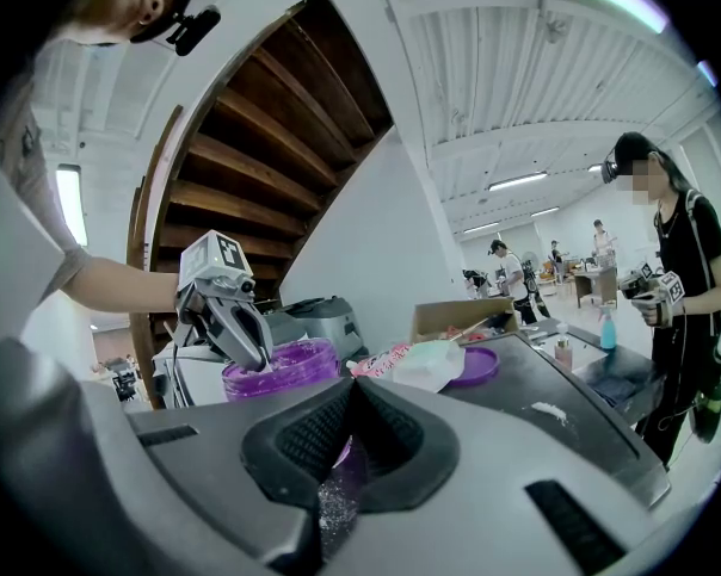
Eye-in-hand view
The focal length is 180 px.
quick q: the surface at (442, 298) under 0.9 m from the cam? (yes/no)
No.
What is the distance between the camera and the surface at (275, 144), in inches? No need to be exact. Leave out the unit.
35
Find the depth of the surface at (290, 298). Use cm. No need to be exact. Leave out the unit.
183
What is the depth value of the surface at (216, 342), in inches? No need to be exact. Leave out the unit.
7
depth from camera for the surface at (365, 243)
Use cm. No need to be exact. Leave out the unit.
153
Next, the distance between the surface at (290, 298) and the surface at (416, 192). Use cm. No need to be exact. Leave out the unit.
158
